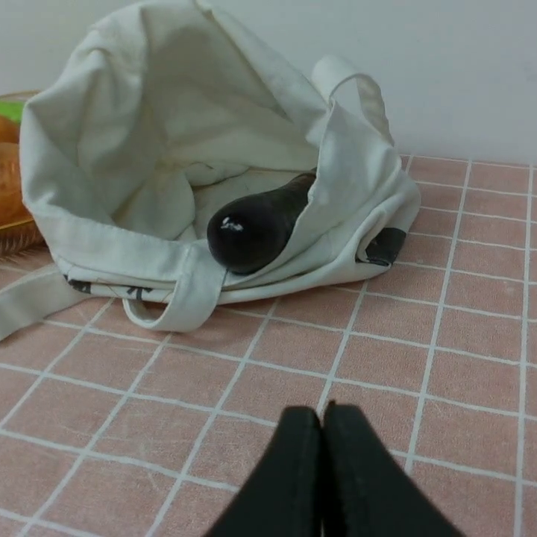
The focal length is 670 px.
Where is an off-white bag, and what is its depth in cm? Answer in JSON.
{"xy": [177, 124], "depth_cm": 48.3}
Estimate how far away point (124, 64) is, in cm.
40.0
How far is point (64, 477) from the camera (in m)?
0.31
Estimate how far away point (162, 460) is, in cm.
31.9
